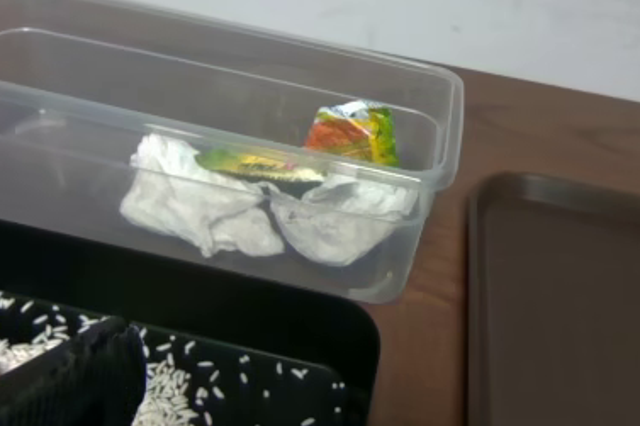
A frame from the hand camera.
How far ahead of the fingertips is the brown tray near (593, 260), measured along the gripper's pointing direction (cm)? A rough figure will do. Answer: 23 cm ahead.
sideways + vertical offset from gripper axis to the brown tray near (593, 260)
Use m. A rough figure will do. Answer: You'd move 0.13 m to the right and 0.16 m down.
